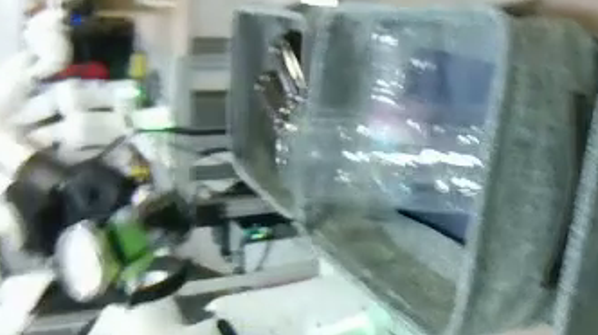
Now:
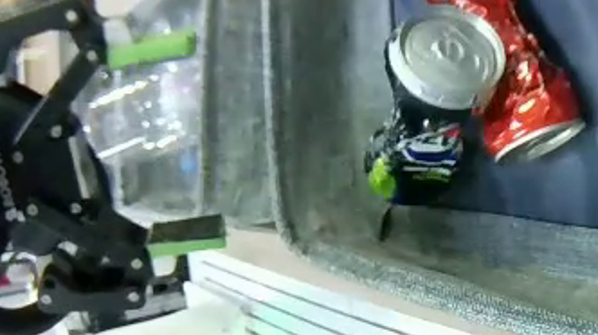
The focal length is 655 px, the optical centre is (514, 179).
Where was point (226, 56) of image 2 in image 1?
[510, 172]
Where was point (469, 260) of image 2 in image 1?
out of view
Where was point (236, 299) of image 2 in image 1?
hidden
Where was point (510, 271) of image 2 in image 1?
out of view
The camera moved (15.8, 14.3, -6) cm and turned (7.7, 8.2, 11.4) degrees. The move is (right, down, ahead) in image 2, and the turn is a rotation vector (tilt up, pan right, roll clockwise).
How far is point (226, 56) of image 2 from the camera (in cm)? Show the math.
Same point in image 1: (510, 172)
Lens distortion: too large to triangulate
Estimated depth ≈ 43.9 cm
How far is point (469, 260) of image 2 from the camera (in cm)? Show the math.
Same point in image 1: out of view, so can't triangulate
Estimated depth ≈ 40.9 cm
